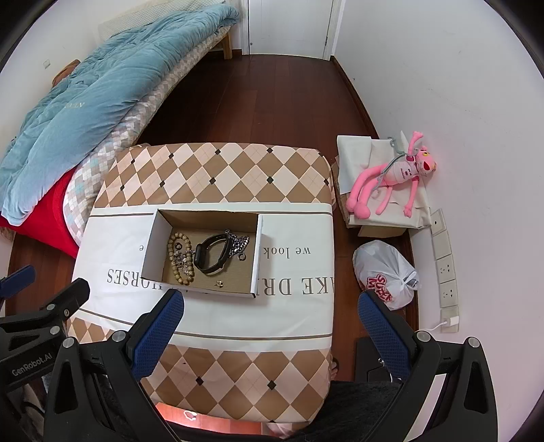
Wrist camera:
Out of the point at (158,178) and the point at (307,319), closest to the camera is the point at (307,319).
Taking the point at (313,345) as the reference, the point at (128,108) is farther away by 18.7 cm.
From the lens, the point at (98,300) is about 31.2 cm away.
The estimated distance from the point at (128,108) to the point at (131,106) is 2.0 cm.
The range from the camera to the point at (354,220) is 69.6 cm.
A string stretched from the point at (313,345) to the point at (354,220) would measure 50.1 cm.
